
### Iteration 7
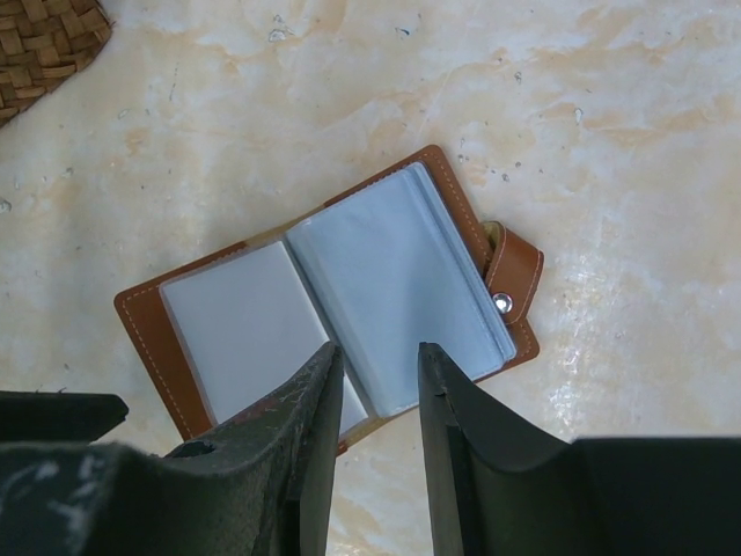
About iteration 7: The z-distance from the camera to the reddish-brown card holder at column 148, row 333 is 199 mm.

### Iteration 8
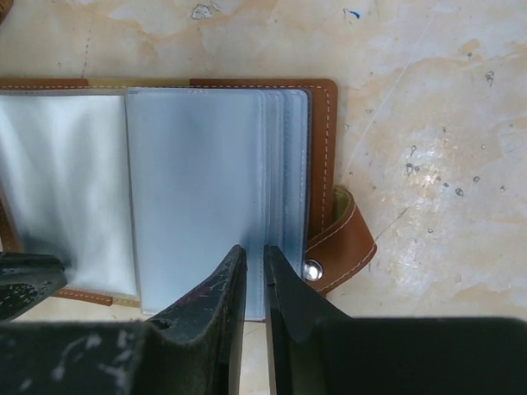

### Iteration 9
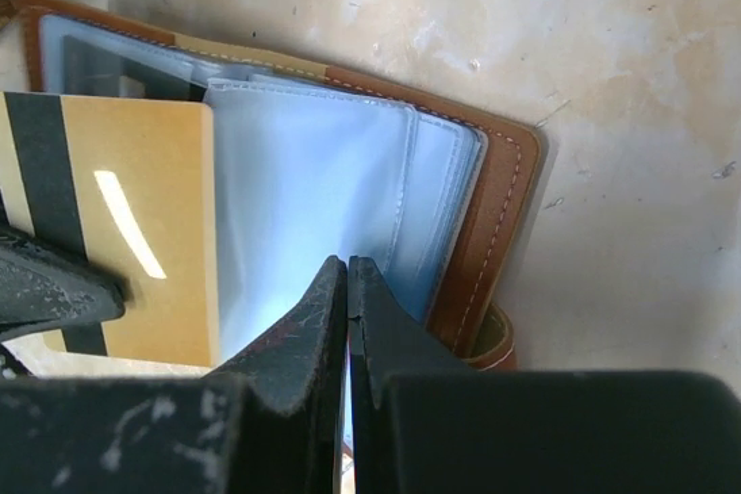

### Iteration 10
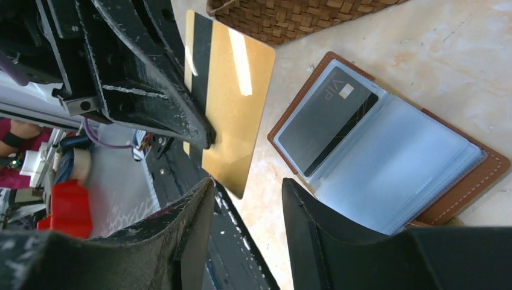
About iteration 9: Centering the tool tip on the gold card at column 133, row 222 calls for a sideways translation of 57 mm to the left.

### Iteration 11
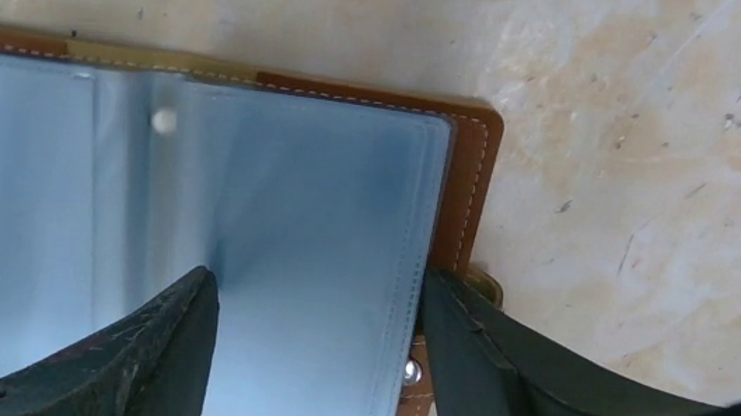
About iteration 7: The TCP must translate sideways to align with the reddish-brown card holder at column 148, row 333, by 95 mm to the left.
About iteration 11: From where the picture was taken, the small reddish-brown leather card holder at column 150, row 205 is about 150 mm away.
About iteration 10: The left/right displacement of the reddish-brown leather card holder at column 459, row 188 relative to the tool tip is 123 mm to the right.
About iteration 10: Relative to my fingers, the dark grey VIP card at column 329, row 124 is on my right.
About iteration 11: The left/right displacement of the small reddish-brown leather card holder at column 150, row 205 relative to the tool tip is 43 mm to the left.
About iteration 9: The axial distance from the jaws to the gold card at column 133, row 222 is 11 mm.
